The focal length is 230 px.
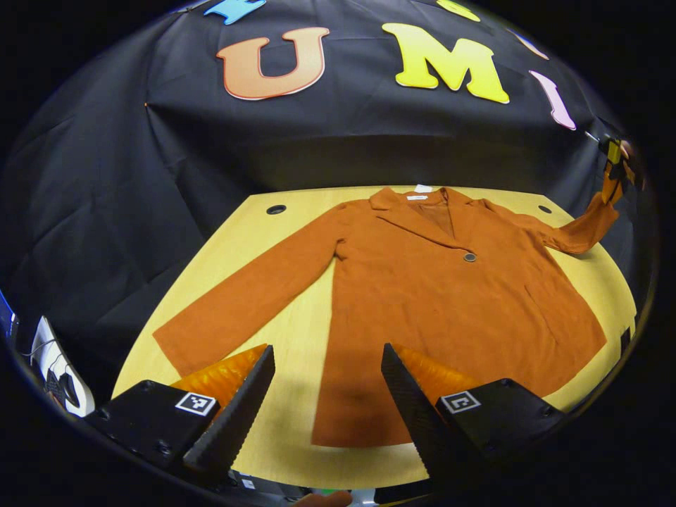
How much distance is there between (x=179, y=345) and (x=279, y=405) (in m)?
0.172

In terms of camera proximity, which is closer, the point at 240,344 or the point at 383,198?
the point at 240,344

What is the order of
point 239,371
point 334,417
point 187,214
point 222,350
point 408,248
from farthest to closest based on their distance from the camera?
point 187,214
point 408,248
point 222,350
point 334,417
point 239,371

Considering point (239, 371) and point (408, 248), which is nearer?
point (239, 371)

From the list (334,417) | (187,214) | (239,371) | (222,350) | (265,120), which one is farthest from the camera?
(187,214)

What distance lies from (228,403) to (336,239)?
0.363 meters

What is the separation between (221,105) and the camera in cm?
41.8

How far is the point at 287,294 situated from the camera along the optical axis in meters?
0.307

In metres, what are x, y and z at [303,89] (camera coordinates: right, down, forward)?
(-0.078, -0.460, 0.407)

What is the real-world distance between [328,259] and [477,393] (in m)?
0.317

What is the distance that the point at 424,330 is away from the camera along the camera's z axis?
235 mm

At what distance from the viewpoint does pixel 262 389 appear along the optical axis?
10.3 cm

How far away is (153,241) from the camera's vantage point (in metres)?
0.534

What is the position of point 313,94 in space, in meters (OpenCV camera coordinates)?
(-0.055, -0.444, 0.418)

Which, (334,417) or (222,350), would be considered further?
(222,350)

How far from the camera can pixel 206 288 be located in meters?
0.328

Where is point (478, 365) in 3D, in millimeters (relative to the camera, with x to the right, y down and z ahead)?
(154, 136, 181)

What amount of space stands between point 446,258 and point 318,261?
0.211 m

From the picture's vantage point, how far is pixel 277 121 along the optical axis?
1.542 ft

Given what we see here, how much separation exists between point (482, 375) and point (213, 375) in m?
0.245

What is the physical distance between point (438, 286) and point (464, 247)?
0.120 m

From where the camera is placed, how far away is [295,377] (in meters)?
0.202

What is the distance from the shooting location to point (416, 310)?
26.3 centimetres
